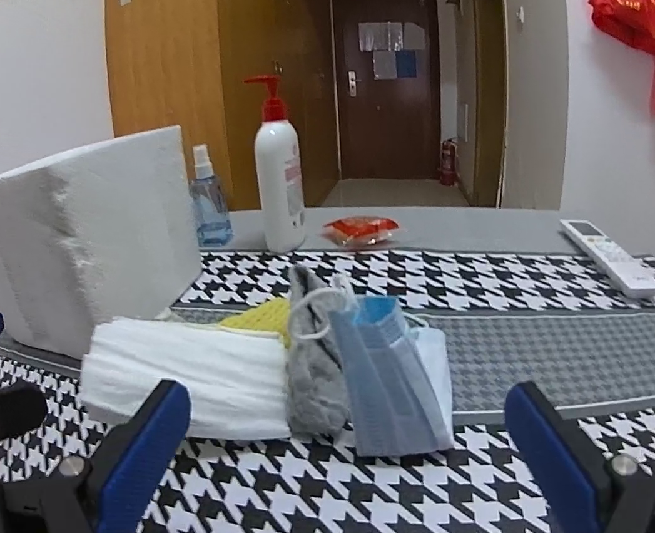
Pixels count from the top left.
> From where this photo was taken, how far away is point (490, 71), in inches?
88.9in.
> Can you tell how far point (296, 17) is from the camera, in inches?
The camera is 85.5in from point (296, 17).
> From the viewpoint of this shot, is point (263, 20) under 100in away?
Yes.
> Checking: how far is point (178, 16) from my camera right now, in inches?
Around 48.0in.
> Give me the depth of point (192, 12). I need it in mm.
About 1206mm.
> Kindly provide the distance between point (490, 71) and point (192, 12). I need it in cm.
approx 200.3cm
